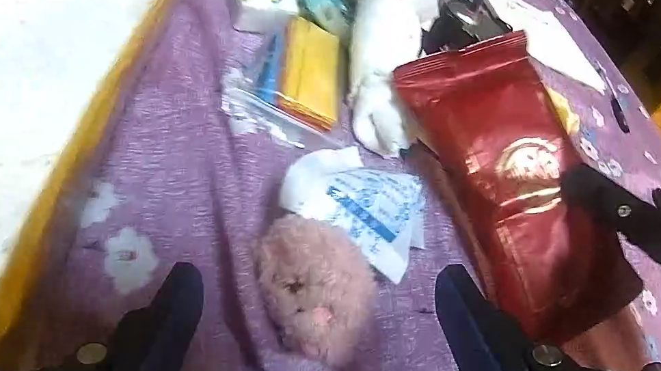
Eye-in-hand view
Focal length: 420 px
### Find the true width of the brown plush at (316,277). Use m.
0.048 meters

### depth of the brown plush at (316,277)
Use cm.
14.7 centimeters

